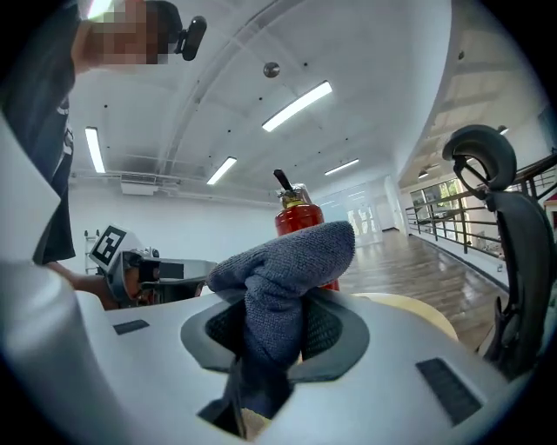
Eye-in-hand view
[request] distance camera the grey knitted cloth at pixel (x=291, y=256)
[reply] 0.070 m
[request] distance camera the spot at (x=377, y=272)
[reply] 1.990 m
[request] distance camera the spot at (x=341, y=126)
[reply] 3.060 m
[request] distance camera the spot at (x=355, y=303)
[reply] 0.062 m
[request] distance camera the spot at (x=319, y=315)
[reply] 0.066 m
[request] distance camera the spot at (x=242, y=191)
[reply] 5.166 m
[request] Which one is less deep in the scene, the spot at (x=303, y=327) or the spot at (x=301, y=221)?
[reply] the spot at (x=303, y=327)
